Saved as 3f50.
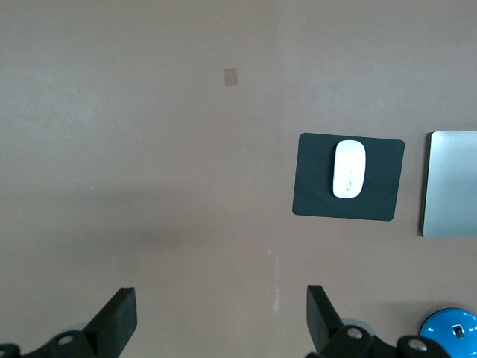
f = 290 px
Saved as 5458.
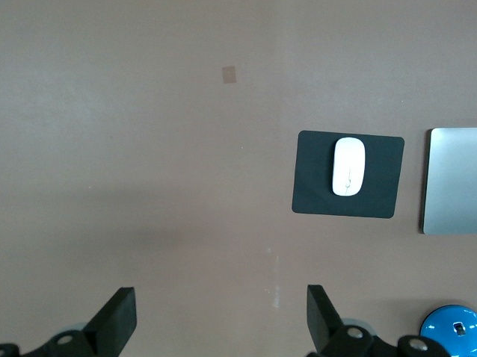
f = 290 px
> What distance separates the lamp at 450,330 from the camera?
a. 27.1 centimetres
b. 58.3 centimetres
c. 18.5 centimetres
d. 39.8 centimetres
b
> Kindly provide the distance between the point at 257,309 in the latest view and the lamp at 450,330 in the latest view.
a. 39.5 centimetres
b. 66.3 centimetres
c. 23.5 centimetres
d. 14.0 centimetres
a
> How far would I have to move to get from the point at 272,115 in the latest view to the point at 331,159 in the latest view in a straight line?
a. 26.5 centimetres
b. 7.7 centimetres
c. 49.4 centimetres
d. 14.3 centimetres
d
